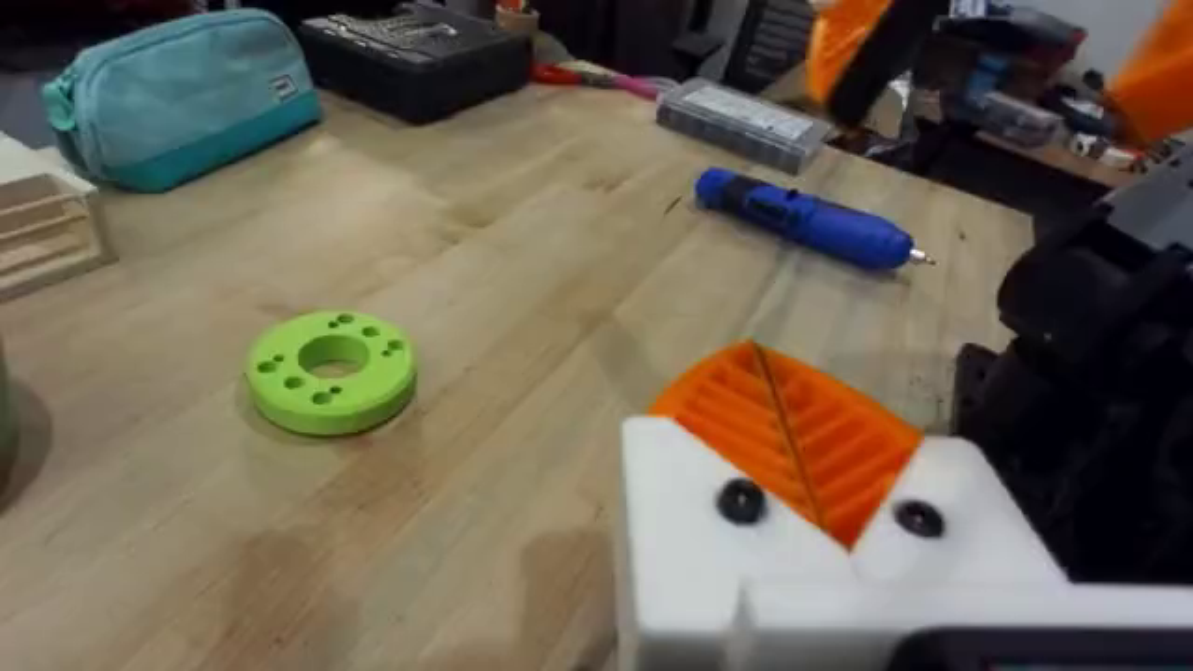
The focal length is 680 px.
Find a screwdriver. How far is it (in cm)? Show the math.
Position in the image: (804, 213)
Edge pixels: (801, 244), (817, 196)
Size in the image = sqrt((817 - 801)^2 + (244 - 196)^2) = 51 px
True size: about 4.5 cm
Depth = focal length * true size / size in the image = 680 * 4.5 / 51 = 60.0 cm
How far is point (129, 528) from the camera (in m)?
0.298
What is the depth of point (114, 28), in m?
2.659
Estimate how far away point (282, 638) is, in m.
0.273
